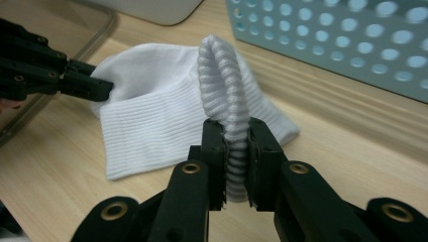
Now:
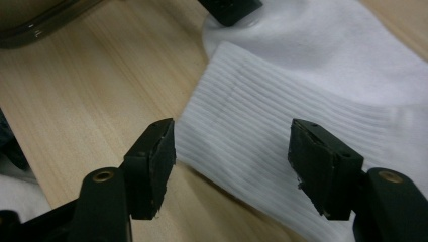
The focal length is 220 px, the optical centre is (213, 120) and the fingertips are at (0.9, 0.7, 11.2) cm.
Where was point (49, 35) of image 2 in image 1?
[16, 134]
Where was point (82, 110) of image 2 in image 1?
[47, 178]
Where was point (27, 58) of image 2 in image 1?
[6, 155]
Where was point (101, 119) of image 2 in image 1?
[62, 181]
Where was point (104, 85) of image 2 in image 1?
[57, 157]
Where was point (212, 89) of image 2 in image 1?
[111, 131]
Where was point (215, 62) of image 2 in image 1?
[103, 118]
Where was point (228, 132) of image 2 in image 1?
[134, 144]
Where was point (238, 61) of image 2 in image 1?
[113, 109]
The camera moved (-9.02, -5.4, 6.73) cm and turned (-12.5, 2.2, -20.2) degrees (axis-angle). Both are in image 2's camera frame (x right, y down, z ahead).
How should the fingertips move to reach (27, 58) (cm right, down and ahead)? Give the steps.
Same point in image 1: (6, 155)
Lens distortion: small
Without the rotation = (6, 155) rotated by (12.5, -2.2, 20.2) degrees = (-7, 28)
Shift in x = -7 - 27 = -34 px
Pixels from centre = -7 - 213 = -220 px
Depth = (focal length × move right - pixels from centre × move ahead) / shift = (220 × (-9.02) - (-220) × 6.73) / (-34) = (-1984.4 - (-1480.6)) / (-34) = -503.8 / (-34) = 14.8 cm
Right of the camera ≈ -12.7 cm
Down from the camera ≈ -4.2 cm
Offset = (right, down, depth) - fingertips = (-12.7, -4.2, 14.8) - (0.9, 0.7, 11.2) = (-13.6, -4.9, 3.6) cm
If I closed now, would that point be between the fingertips? no
